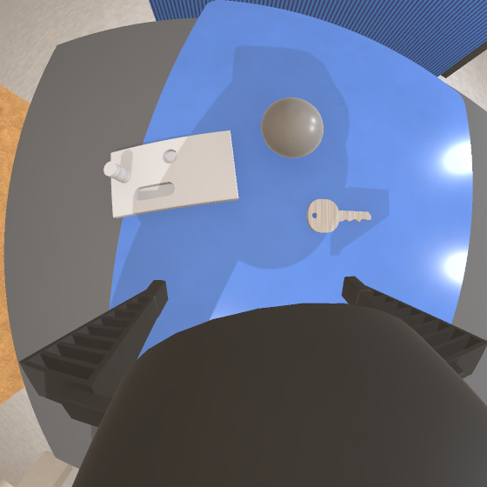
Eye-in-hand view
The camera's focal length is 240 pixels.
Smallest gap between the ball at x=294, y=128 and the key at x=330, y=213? 3 cm
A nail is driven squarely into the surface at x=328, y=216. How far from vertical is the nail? 0 deg
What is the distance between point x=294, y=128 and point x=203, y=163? 7 cm
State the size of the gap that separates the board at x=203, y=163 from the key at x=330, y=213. 5 cm
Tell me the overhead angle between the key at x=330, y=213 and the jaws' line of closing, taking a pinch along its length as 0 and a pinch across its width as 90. 1 deg
